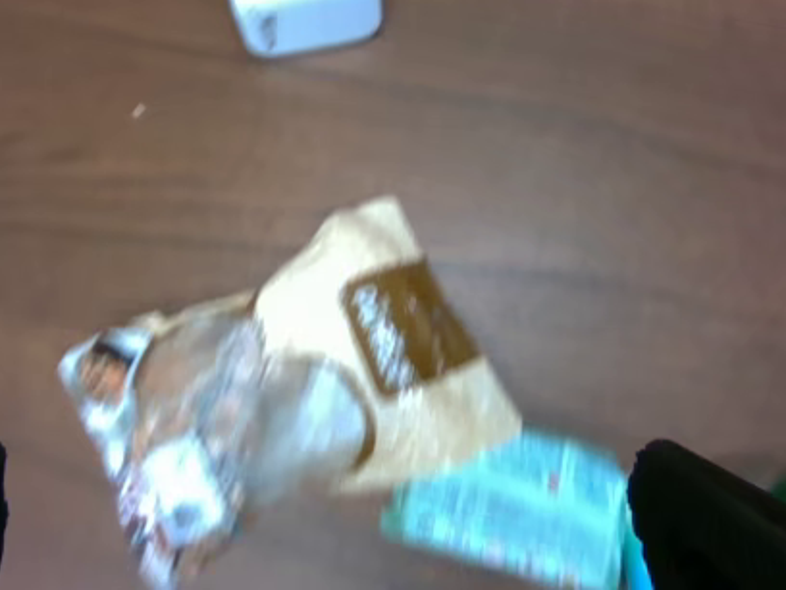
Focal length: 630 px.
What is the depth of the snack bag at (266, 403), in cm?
36.2
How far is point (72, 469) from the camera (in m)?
0.379
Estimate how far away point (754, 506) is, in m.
0.071
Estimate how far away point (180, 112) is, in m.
0.423
